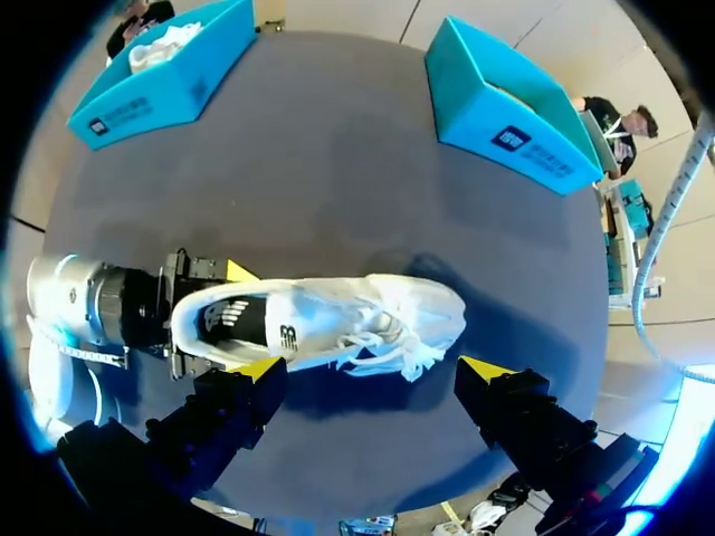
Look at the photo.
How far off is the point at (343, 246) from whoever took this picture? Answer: Its depth is about 0.279 m.
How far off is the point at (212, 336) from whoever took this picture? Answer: Its depth is about 0.192 m.
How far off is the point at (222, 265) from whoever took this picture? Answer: Its depth is about 0.203 m.
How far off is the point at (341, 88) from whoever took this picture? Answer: Its depth is about 0.304 m.
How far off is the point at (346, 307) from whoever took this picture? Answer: Its depth is about 0.184 m.
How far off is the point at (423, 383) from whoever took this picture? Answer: Its depth is about 0.285 m.
